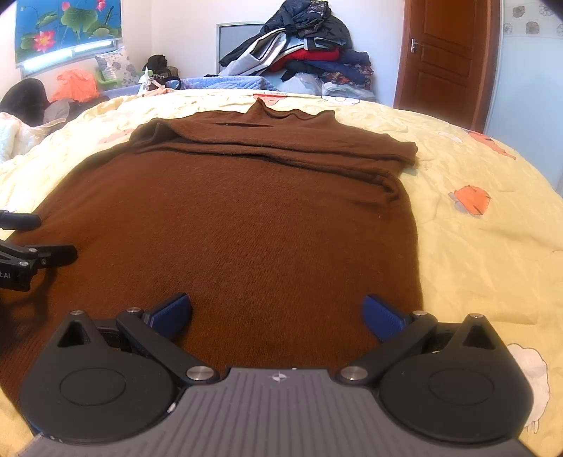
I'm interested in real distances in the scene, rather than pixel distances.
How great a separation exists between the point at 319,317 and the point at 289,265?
1.70 inches

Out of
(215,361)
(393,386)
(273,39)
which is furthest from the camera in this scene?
(273,39)

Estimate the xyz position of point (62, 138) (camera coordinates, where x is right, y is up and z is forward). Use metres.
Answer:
(-0.520, 0.234, 0.445)

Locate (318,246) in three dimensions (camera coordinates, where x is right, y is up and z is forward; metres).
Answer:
(0.030, -0.009, 0.184)

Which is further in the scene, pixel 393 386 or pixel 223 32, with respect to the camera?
pixel 223 32

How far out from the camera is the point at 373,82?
6.534 feet

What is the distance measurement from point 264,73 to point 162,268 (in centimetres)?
204.2

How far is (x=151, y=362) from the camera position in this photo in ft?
0.185

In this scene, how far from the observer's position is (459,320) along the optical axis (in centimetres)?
13.3

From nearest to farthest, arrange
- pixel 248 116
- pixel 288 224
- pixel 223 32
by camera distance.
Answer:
pixel 288 224 < pixel 248 116 < pixel 223 32

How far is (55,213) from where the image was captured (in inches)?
8.63

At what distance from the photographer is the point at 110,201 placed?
0.230 metres

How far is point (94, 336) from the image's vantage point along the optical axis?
6.4 cm

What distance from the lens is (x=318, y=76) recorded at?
1.767 metres

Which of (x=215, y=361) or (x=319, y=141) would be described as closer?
(x=215, y=361)

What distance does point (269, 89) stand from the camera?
3.287 feet

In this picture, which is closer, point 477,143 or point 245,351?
point 245,351

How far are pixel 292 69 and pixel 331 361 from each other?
210.1cm

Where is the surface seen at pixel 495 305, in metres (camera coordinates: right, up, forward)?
(0.162, -0.052, 0.137)

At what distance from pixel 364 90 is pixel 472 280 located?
82.64 inches

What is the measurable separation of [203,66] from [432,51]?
231.5 cm

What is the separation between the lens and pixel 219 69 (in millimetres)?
2262

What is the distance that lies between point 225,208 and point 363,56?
225.4cm
